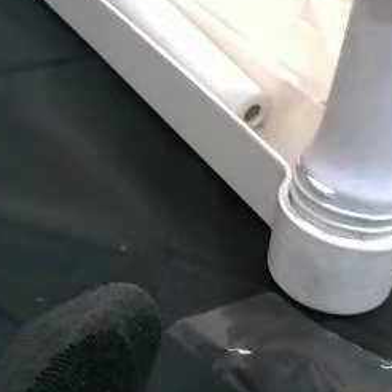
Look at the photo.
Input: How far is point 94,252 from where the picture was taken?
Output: Estimated at 27.8 centimeters.
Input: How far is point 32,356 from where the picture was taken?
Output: Estimated at 7.5 centimeters.
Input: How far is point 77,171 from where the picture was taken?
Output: Estimated at 32.5 centimeters.
